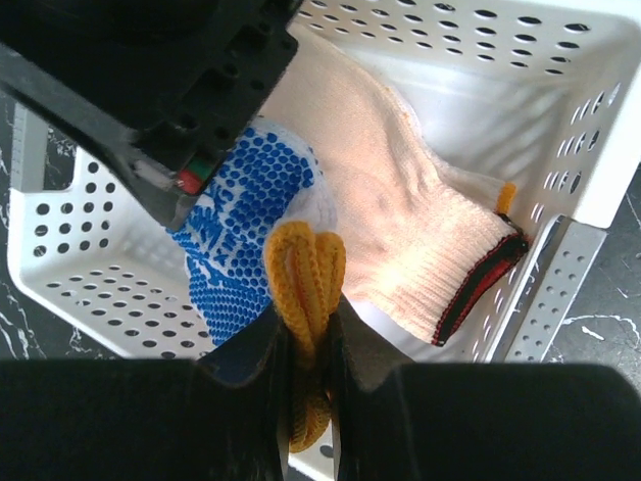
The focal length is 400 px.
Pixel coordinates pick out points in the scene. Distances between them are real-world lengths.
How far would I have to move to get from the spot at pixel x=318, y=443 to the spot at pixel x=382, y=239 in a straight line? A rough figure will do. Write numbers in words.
Eleven centimetres.
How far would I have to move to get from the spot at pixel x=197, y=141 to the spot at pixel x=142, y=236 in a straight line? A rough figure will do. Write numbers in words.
Twenty-five centimetres.
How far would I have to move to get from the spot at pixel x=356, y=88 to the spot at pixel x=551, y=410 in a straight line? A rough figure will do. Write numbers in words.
Nineteen centimetres.
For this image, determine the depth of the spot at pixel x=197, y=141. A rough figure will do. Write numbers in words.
Nine centimetres.
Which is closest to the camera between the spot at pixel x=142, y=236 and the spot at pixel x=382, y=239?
The spot at pixel x=382, y=239.
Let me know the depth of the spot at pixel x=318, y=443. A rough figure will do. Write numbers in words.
Twenty centimetres.
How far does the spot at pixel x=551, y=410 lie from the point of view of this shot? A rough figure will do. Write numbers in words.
Three centimetres.
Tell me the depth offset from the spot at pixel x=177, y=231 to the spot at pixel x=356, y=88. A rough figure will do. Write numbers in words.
Three centimetres.
